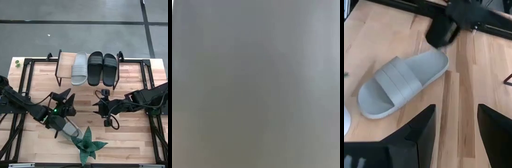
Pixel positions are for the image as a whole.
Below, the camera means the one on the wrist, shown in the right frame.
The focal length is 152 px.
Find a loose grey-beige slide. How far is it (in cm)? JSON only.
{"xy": [400, 81], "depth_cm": 33.0}
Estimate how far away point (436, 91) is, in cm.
40.9
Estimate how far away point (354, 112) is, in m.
0.327
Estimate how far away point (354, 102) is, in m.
0.338
